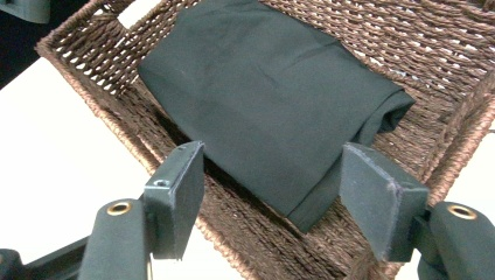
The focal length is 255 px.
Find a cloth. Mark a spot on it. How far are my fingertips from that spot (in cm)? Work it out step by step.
Where the fingertips would meet: pixel (267, 154), depth ~ 11.2 cm
Cloth: pixel (268, 98), depth ~ 27.0 cm
Forward = object depth - fingertip depth = 27.0 - 11.2 = 15.8 cm
Right of the fingertips ~ 1.5 cm
Down from the fingertips ~ -5.0 cm
Distance = sqrt(forward**2 + right**2 + down**2) = sqrt(15.8**2 + 1.5**2 + (-5.0)**2) = 16.6 cm
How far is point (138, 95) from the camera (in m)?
0.370
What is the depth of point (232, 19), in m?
0.290
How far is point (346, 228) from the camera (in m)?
0.237
